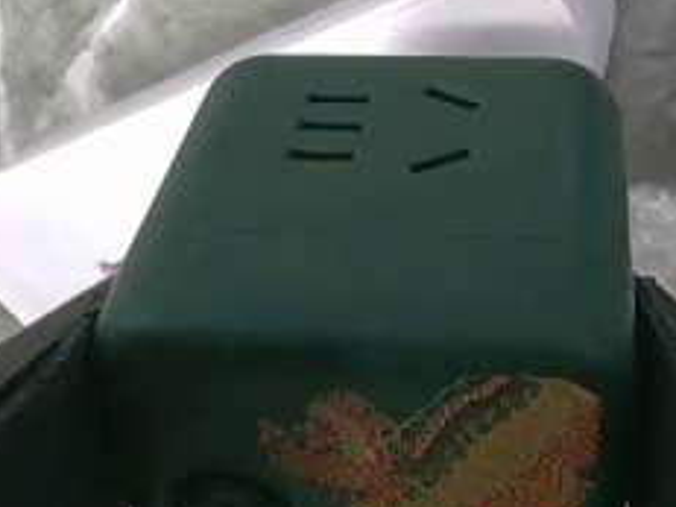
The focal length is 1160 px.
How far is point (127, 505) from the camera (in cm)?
14.0
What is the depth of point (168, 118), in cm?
21.8
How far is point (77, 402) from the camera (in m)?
0.120
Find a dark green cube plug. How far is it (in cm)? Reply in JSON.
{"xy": [370, 376], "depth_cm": 11.3}
